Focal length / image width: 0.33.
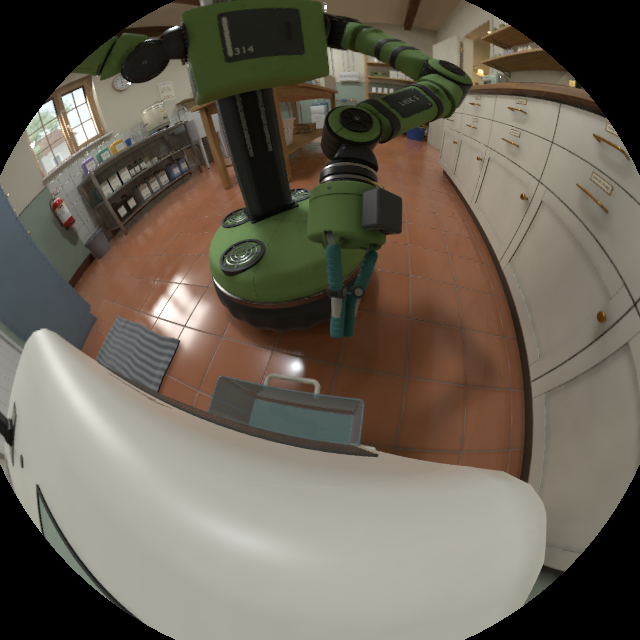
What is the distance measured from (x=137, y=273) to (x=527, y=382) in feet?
6.693

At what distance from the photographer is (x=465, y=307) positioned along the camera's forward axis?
0.661 meters

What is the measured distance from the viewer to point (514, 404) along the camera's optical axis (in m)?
0.446

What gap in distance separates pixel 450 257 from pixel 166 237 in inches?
69.96

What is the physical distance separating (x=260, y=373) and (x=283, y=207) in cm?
54.2

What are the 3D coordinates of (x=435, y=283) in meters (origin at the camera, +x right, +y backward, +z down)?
(0.449, -0.731, -0.142)

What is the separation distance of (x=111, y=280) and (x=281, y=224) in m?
1.530

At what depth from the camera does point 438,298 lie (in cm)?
69.2

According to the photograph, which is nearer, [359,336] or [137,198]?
[359,336]

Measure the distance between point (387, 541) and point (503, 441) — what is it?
74.9cm

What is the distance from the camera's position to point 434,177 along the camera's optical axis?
54.83 inches

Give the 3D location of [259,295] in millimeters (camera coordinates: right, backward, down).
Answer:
(-152, -515, -62)

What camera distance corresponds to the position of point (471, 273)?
750 mm

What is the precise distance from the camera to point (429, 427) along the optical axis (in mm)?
470

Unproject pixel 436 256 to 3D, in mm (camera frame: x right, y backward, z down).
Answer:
(517, -813, -282)

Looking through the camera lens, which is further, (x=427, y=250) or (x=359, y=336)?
(x=427, y=250)

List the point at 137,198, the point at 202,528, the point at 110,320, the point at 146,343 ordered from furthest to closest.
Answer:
the point at 137,198 → the point at 110,320 → the point at 146,343 → the point at 202,528

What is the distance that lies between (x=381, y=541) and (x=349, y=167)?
0.756 ft

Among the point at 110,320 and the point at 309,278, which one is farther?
the point at 110,320

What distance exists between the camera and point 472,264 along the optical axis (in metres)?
0.779

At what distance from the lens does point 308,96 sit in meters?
1.274

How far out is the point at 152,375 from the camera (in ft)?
1.986

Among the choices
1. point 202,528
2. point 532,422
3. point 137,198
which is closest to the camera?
point 202,528
